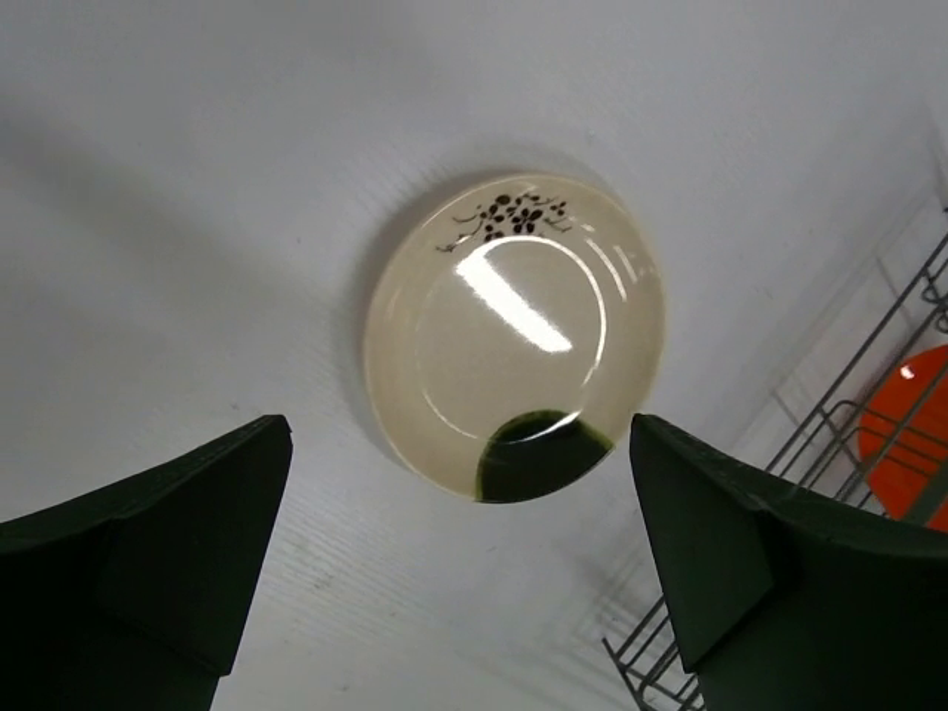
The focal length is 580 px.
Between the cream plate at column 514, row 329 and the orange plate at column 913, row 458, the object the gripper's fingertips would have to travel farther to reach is the orange plate.
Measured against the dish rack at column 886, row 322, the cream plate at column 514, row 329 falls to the left in the image.
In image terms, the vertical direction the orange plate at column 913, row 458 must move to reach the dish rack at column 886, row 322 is up.
